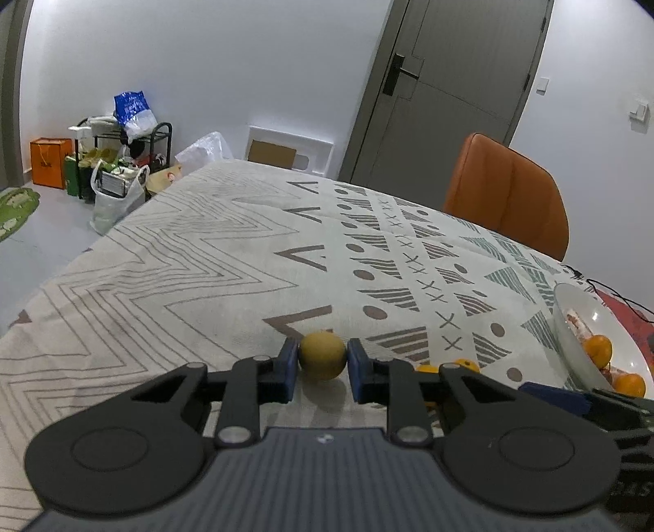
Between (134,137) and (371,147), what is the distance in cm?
125.5

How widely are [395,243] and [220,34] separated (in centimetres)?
156.4

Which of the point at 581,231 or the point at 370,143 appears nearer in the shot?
the point at 581,231

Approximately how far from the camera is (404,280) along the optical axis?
0.26 m

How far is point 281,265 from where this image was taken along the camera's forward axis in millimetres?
233

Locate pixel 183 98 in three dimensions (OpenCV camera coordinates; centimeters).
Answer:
(-76.8, -95.3, 132.2)

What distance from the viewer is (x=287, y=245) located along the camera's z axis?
10.19 inches

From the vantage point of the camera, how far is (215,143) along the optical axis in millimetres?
1324

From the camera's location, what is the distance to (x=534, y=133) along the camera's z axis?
118.7 centimetres

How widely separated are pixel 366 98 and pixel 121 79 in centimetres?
143.3

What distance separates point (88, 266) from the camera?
172mm

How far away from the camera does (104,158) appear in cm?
132.8

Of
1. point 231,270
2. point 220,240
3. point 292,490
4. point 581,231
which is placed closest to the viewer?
point 292,490

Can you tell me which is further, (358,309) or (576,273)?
(576,273)

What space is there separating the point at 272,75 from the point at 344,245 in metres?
1.42

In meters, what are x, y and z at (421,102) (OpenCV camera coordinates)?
(0.497, -0.883, 1.334)

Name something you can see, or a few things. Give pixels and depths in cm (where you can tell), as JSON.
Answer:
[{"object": "rack", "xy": [78, 161], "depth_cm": 127.5}, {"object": "orange chair", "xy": [507, 197], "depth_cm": 69.3}, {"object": "round yellow-brown fruit", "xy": [322, 355], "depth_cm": 13.7}, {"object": "black cable", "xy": [615, 293]}]

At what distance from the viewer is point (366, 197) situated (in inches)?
16.01
